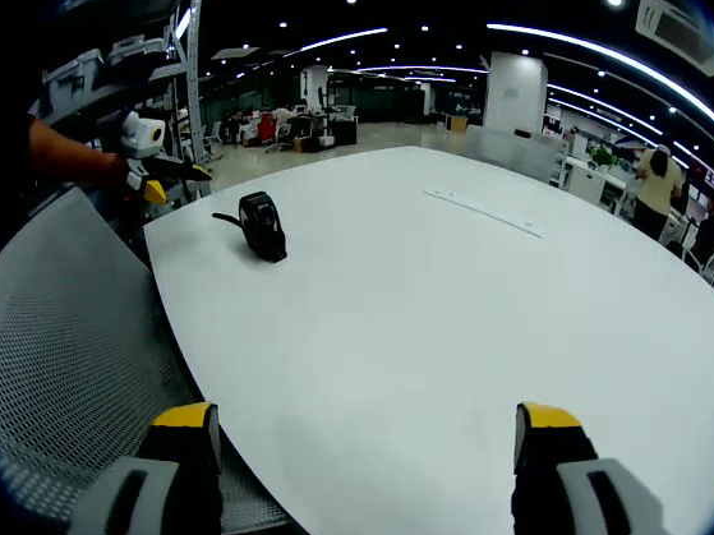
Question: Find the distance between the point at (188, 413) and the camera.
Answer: Approx. 8.7 cm.

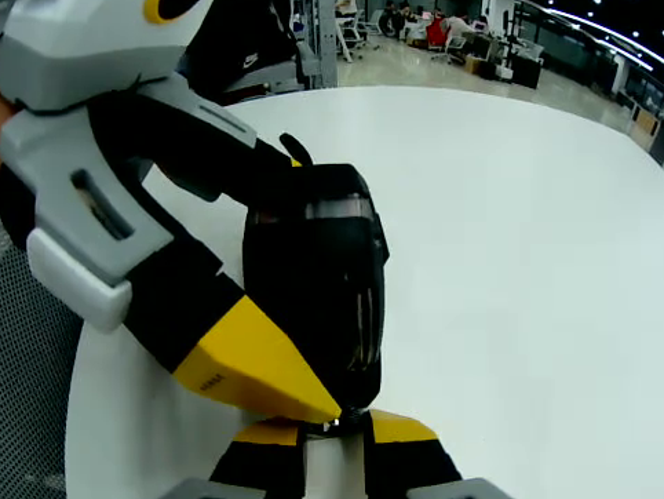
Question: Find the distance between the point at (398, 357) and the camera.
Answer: Approx. 13.6 cm.

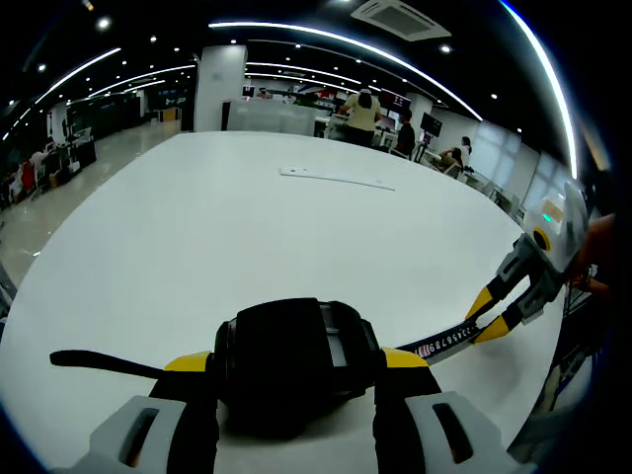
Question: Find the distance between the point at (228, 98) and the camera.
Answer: Approx. 411.8 cm.

